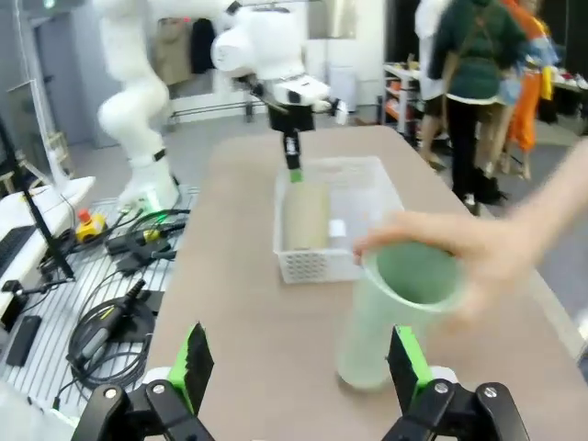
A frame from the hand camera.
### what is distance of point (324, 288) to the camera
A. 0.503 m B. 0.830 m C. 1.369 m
A

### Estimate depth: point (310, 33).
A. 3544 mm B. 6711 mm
A

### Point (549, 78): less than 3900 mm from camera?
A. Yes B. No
A

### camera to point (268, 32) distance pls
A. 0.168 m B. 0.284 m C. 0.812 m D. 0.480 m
D

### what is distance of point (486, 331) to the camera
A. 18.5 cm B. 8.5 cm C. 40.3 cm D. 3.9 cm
C

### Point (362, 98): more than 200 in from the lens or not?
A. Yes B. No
B

